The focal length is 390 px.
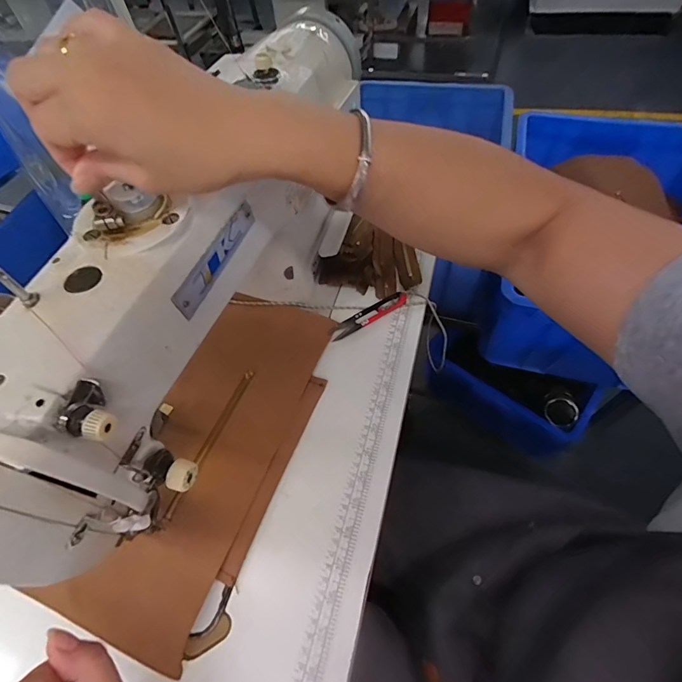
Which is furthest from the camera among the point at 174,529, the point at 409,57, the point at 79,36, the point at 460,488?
the point at 409,57

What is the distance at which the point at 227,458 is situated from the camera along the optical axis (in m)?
0.390

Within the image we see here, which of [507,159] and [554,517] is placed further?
[554,517]

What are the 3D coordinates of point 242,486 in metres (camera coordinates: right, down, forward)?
(-0.095, 0.140, 0.376)

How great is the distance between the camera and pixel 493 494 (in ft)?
1.662

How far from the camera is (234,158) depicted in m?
0.220

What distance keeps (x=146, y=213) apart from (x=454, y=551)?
47.4cm

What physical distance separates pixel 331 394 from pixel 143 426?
203mm

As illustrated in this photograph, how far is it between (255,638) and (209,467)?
5.81 inches

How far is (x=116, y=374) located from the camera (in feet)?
0.755

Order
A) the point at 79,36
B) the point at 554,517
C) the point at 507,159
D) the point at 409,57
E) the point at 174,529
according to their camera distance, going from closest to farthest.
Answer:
1. the point at 79,36
2. the point at 507,159
3. the point at 174,529
4. the point at 554,517
5. the point at 409,57

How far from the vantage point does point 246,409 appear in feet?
1.365

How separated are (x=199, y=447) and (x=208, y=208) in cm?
24.0

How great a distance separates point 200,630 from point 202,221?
32.3cm

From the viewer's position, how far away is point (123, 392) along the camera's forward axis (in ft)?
0.775

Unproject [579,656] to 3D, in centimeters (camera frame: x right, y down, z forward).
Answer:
(14.4, 19.1, 23.8)

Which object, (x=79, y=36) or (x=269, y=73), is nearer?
(x=79, y=36)

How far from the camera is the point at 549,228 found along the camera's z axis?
272 millimetres

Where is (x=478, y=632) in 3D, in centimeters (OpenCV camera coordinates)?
(14.0, 29.6, 39.8)

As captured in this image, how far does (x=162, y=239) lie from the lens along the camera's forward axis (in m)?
0.253

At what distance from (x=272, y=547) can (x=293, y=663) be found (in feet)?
0.277

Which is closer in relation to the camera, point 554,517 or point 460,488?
point 554,517

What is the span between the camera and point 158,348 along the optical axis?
0.835 ft
